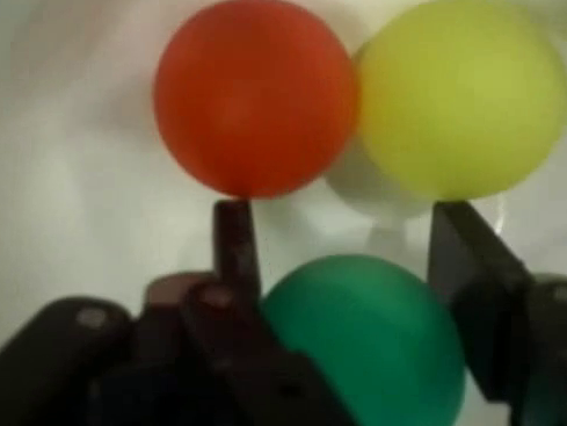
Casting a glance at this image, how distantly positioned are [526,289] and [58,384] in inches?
2.85

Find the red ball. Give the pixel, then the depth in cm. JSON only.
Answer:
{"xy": [256, 96], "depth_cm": 16.2}

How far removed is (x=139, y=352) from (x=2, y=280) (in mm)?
67

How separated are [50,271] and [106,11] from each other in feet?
0.209

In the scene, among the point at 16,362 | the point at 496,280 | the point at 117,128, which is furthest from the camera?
the point at 117,128

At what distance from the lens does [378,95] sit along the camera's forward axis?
0.574 ft

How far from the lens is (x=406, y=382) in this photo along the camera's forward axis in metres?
0.155

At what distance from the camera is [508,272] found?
143 millimetres

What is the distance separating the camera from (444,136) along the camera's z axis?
0.172m

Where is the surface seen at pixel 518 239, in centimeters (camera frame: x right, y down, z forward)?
(5.4, 0.6, 20.9)

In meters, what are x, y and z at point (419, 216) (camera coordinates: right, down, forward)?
(0.031, 0.000, 0.207)

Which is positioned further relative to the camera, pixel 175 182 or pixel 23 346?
pixel 175 182

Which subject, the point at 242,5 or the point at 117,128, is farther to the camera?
the point at 117,128

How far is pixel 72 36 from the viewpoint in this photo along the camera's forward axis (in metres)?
0.157

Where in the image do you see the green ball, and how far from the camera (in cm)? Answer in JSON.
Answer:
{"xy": [375, 353], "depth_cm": 15.5}

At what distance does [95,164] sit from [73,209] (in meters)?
0.012

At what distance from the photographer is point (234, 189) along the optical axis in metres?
0.173

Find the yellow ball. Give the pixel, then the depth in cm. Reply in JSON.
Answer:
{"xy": [463, 96], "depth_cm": 17.0}

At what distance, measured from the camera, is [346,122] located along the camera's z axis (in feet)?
0.571

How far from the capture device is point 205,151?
16.7cm
